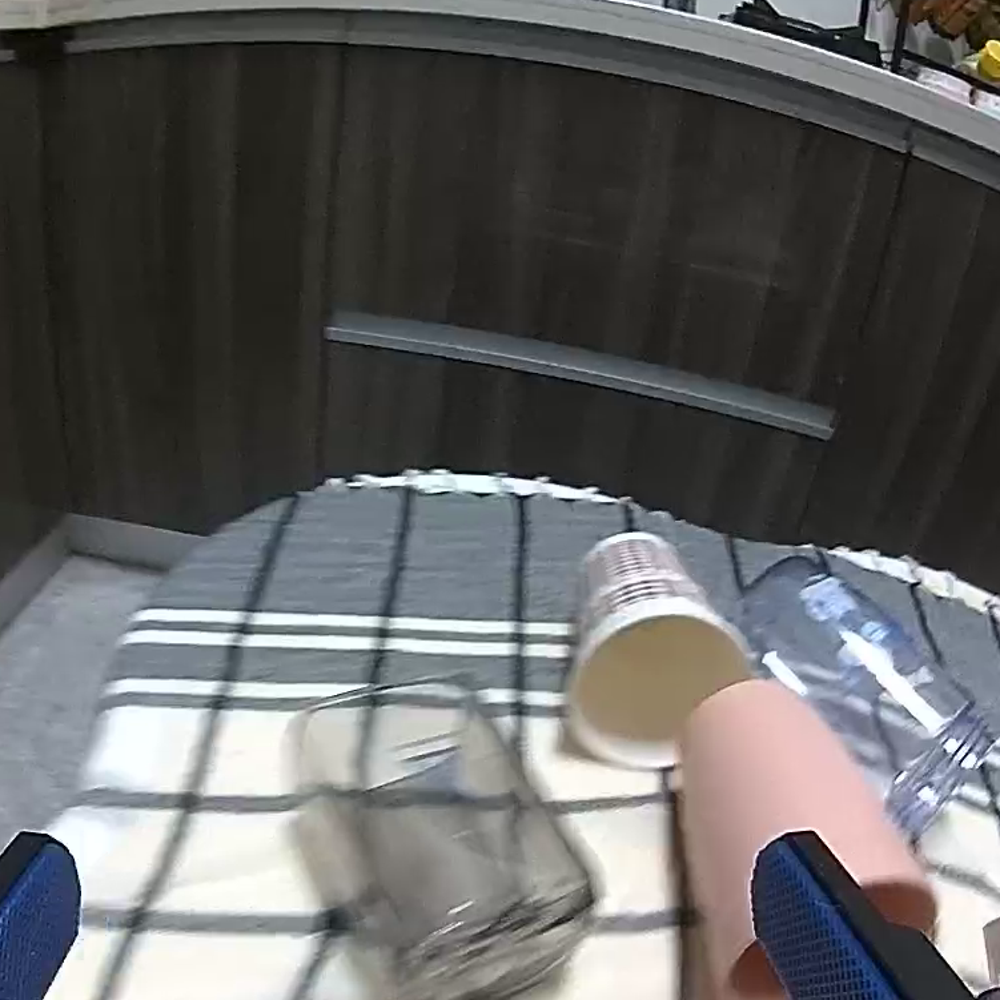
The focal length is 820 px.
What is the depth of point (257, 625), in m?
0.366
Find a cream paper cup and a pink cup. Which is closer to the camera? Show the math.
Cream paper cup: at (658, 649), depth ~ 29.2 cm
Pink cup: at (760, 770), depth ~ 24.4 cm
Compare the depths: 24.4 < 29.2
Closer to the camera: pink cup
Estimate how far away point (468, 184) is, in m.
0.769
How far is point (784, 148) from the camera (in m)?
0.669
